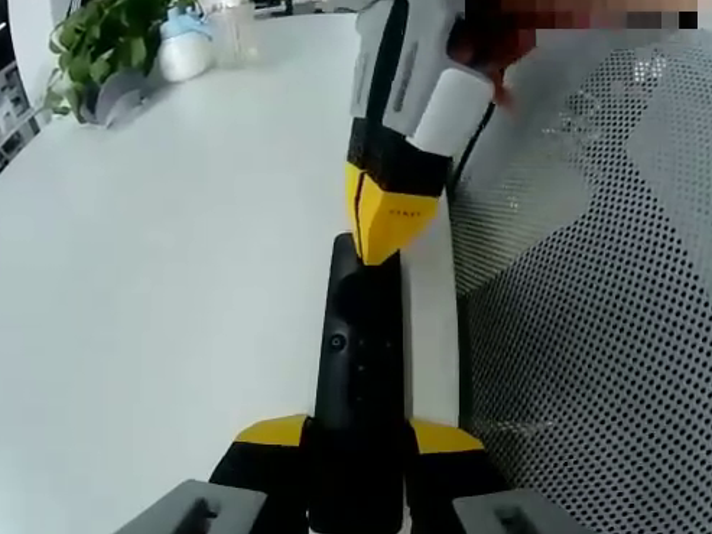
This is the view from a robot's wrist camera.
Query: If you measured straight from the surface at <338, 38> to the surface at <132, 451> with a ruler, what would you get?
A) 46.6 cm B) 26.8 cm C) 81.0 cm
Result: C
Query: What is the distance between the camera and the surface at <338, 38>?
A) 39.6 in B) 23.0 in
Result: B
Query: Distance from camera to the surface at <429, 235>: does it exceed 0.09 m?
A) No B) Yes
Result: B
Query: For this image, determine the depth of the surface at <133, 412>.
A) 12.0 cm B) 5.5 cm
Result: A
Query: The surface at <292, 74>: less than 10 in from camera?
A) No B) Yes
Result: A
